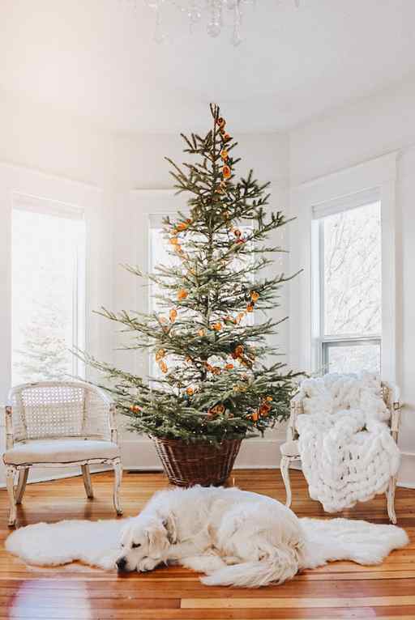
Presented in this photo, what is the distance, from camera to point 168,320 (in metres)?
4.52

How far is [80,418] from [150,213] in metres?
1.90

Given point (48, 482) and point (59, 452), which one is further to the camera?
point (48, 482)

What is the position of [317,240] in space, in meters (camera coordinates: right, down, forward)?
(0.90, -0.57, 5.49)

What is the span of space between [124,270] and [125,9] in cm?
230

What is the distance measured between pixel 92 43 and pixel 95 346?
7.70 ft

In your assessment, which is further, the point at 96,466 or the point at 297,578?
the point at 96,466

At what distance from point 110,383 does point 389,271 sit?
2.39m

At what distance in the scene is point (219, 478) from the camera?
4348 mm

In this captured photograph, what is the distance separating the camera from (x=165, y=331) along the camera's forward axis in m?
4.36

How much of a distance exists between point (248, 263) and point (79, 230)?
1422mm

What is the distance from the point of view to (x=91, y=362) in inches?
175

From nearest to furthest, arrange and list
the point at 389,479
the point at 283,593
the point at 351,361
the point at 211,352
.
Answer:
the point at 283,593
the point at 389,479
the point at 211,352
the point at 351,361

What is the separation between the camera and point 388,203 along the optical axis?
16.1ft

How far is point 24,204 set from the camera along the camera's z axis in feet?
16.9

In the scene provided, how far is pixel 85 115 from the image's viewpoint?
5.33 meters

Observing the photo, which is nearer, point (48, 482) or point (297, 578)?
point (297, 578)

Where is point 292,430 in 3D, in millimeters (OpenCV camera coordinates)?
(517, 734, 4097)

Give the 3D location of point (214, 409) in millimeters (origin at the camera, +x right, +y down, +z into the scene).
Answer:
(43, 622, 4176)

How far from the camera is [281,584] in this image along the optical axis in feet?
8.86

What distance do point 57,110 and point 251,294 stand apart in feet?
7.29

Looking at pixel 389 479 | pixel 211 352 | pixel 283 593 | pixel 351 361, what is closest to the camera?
pixel 283 593

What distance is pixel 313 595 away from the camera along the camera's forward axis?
8.45 ft
